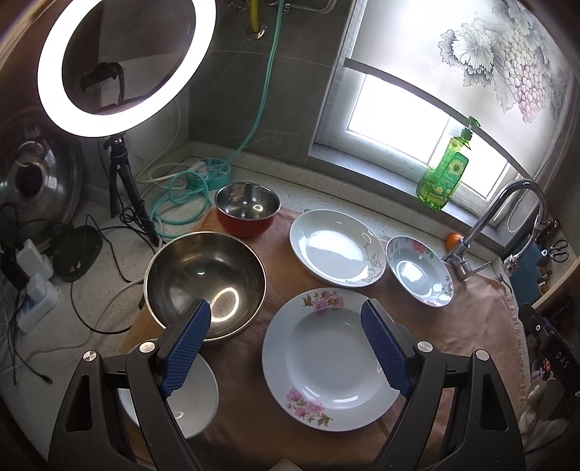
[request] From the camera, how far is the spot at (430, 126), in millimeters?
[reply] Somewhere near 506 millimeters.
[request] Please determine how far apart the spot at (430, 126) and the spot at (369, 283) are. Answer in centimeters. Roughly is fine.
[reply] Straight line: 54 centimeters.
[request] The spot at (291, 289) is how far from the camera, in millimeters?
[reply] 330 millimeters or so.
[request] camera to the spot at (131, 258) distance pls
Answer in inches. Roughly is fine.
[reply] The depth is 13 inches.
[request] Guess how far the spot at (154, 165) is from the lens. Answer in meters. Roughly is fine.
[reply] Its depth is about 0.47 meters.
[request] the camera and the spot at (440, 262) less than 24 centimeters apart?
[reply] Nope
